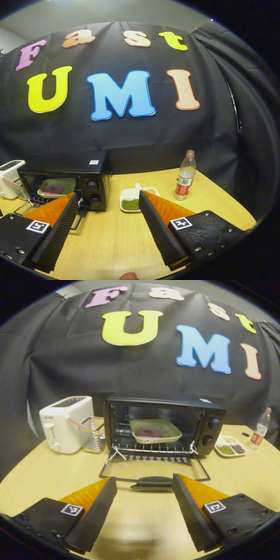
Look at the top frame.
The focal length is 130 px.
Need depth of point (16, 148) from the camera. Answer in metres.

0.568 m.

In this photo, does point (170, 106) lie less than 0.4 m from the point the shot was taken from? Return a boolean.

False

